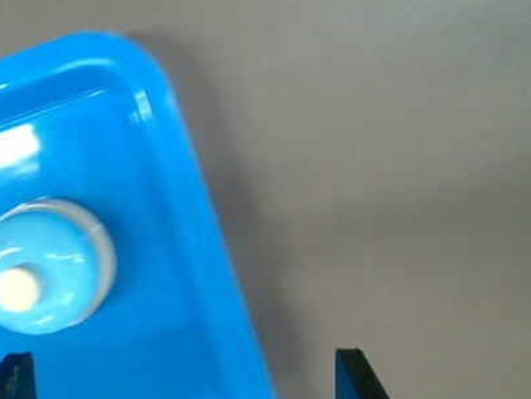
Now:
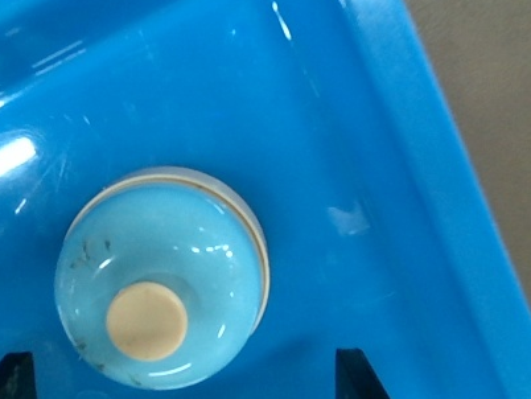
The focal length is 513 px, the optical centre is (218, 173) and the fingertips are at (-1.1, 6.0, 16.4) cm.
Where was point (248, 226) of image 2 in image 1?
[98, 240]
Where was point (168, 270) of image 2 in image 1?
[35, 262]
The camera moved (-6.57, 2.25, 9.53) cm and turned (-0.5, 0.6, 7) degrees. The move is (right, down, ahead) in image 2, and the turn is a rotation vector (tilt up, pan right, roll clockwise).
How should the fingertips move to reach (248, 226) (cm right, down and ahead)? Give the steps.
In image 1: (98, 240)
Lens distortion: small
Without the rotation = (98, 240) rotated by (0.5, -0.6, -7) degrees = (101, 250)
Shift in x = 101 − 248 = -147 px
Pixels from centre = 101 − 218 = -117 px
Depth = (focal length × move right − pixels from centre × move ahead) ÷ shift = (513 × (-6.57) − (-117) × 9.53) ÷ (-147) = (-3370.41 − (-1115.01)) ÷ (-147) = -2255.4 ÷ (-147) = 15.3 cm
Right of the camera = (x − centre x) × depth ÷ focal length = (248 − 218) × 15.3 ÷ 513 = 0.9 cm
Down from the camera = (y − centre y) × depth ÷ focal length = (226 − 173) × 15.3 ÷ 513 = 1.6 cm
Offset = (right, down, depth) − fingertips = (0.9, 1.6, 15.3) − (-1.1, 6.0, 16.4) = (2.0, -4.4, -1.1) cm
Between the fingers? no
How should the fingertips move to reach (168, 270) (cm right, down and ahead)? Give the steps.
In image 1: (35, 262)
Lens distortion: small
Without the rotation = (35, 262) rotated by (0.5, -0.6, -7) degrees = (41, 280)
Shift in x = 41 − 168 = -127 px
Pixels from centre = 41 − 218 = -177 px
Depth = (focal length × move right − pixels from centre × move ahead) ÷ shift = (513 × (-6.57) − (-177) × 9.53) ÷ (-127) = (-3370.41 − (-1686.81)) ÷ (-127) = -1683.6 ÷ (-127) = 13.3 cm
Right of the camera = (x − centre x) × depth ÷ focal length = (168 − 218) × 13.3 ÷ 513 = -1.3 cm
Down from the camera = (y − centre y) × depth ÷ focal length = (270 − 173) × 13.3 ÷ 513 = 2.5 cm
Offset = (right, down, depth) − fingertips = (-1.3, 2.5, 13.3) − (-1.1, 6.0, 16.4) = (-0.2, -3.5, -3.1) cm
Between the fingers? no
